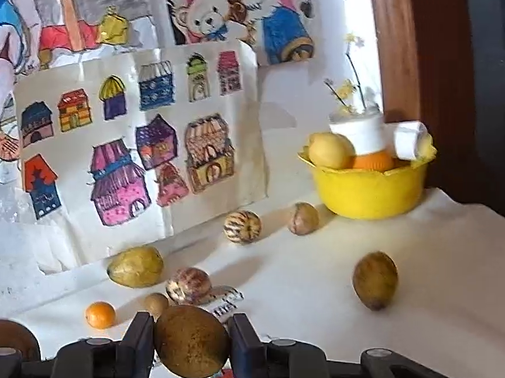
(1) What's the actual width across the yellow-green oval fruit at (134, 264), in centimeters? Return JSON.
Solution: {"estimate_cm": 7.5}
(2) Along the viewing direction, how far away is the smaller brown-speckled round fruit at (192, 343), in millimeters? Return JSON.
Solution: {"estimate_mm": 131}
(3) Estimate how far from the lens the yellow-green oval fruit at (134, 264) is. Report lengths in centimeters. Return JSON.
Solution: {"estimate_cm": 55.3}
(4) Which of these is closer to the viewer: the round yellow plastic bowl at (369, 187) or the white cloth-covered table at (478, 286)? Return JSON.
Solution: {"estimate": "white cloth-covered table"}
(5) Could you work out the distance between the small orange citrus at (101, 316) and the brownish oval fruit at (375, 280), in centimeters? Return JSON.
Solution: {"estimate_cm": 31.0}
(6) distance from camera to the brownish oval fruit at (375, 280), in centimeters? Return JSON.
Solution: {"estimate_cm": 43.3}
